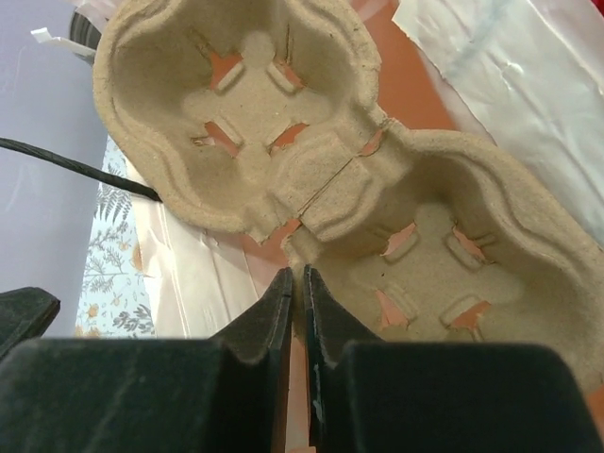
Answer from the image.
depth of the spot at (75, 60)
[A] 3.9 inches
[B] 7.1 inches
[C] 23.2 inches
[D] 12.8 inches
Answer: C
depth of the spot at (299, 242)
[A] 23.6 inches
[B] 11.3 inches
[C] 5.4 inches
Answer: C
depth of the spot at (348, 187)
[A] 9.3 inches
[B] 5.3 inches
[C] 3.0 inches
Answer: B
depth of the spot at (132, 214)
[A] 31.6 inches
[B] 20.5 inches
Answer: B
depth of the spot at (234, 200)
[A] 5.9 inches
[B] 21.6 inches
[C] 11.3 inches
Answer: A
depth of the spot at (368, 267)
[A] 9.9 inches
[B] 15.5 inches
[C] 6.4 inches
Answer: C
